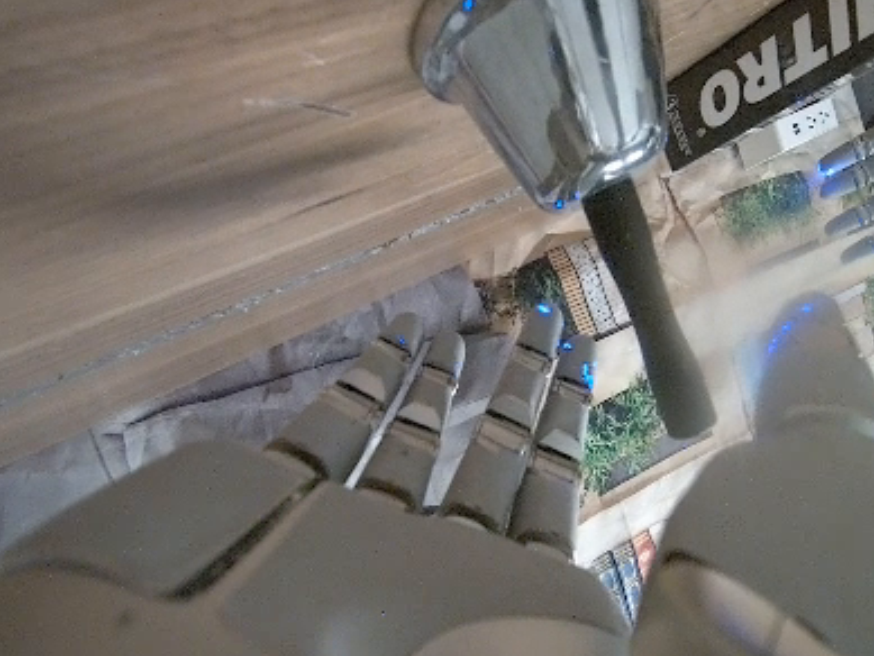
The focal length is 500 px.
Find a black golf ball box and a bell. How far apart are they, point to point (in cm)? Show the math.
Black golf ball box: pixel (809, 46), depth: about 23.7 cm
Bell: pixel (551, 77), depth: about 11.7 cm
Offset in the image plane: about 15.8 cm
Depth offset = 23.7 - 11.7 = 12.0 cm
Straight-line distance = sqrt(offset in the image plane^2 + depth offset^2) = sqrt(15.8^2 + 12.0^2) = 19.8 cm
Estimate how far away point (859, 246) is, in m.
0.406
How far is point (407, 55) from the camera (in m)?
0.136
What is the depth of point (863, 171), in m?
0.377
